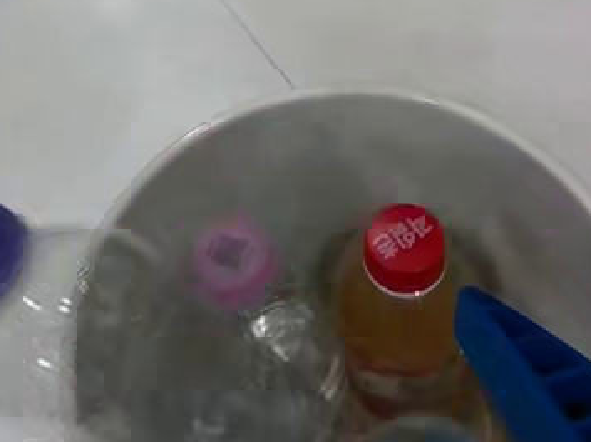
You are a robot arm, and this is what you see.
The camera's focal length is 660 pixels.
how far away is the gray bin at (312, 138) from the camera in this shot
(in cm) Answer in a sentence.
The gray bin at (312, 138) lies at roughly 30.7 centimetres from the camera.
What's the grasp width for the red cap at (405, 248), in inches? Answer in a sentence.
Side to side, the width of the red cap at (405, 248) is about 1.2 inches.
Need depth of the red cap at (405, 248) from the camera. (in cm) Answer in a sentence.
The estimated depth of the red cap at (405, 248) from the camera is 25.4 centimetres.
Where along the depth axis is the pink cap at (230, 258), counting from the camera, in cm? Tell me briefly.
The depth of the pink cap at (230, 258) is 26.7 centimetres.
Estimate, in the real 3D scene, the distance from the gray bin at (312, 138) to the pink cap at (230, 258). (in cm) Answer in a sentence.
The 3D distance between the gray bin at (312, 138) and the pink cap at (230, 258) comes to 7.4 centimetres.
